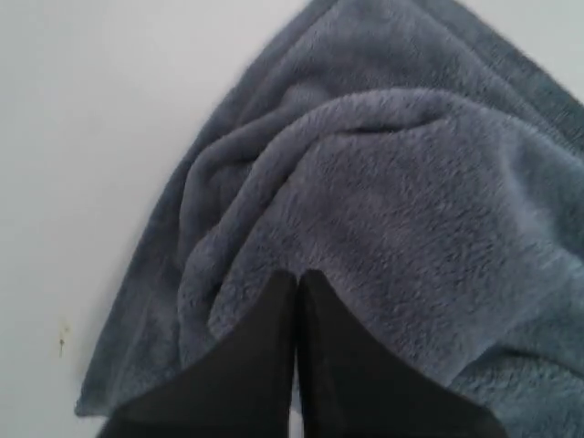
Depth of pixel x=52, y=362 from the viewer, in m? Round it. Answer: It's 0.30 m away.
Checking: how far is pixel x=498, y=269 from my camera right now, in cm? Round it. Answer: Estimated at 17 cm.
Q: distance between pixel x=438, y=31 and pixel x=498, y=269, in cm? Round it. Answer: That's roughly 16 cm.
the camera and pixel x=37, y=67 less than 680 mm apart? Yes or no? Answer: yes
